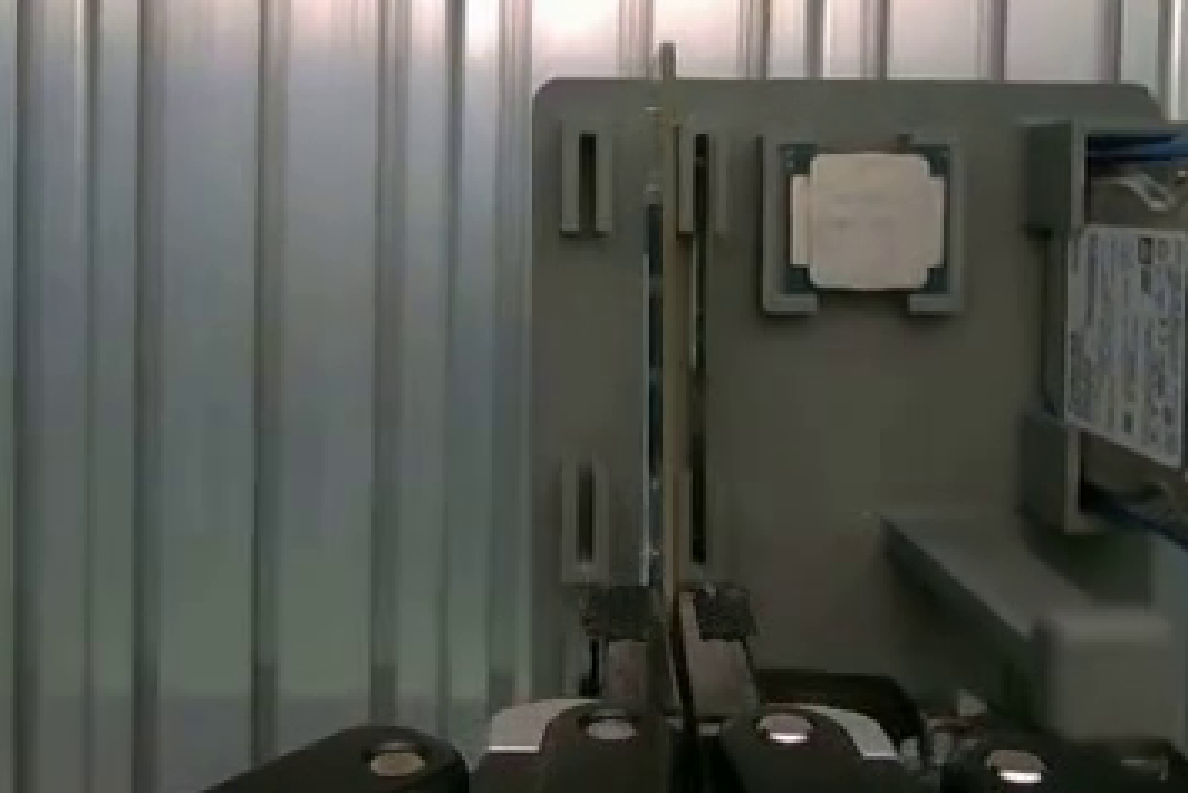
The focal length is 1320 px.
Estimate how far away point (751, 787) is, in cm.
9.9
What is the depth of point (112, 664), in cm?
43.7
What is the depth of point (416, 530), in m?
0.439
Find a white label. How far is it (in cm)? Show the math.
Pixel: (1129, 279)
Edges: (1123, 445), (1129, 228)
Span in the image = √((1129 - 1123)² + (445 - 228)²) = 217 px
True span ≈ 6.1 cm
Depth = focal length × true span / span in the image = 1320 × 6.1 / 217 = 37.1 cm
